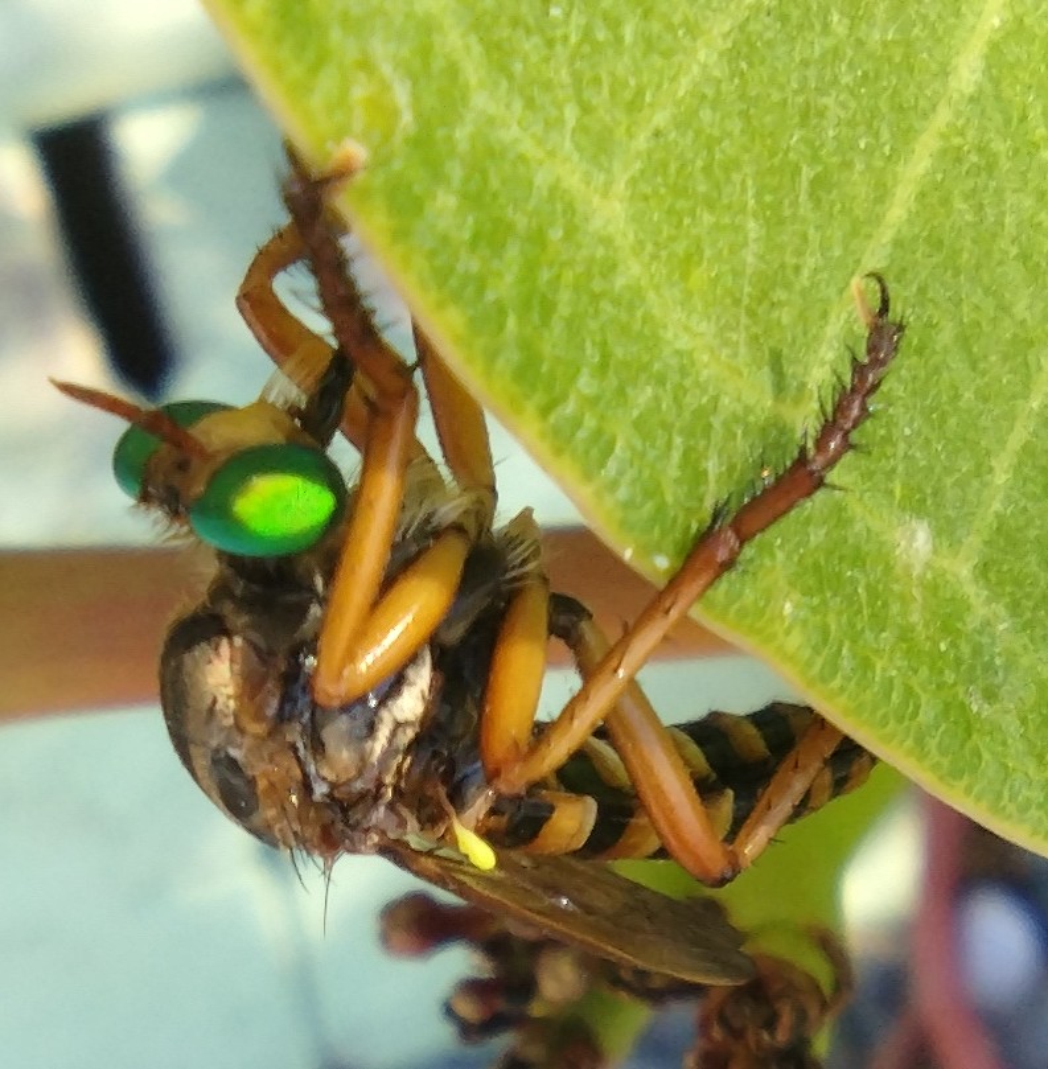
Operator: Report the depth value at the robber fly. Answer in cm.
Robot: By my estimate, the robber fly is 5.2 cm from the camera.
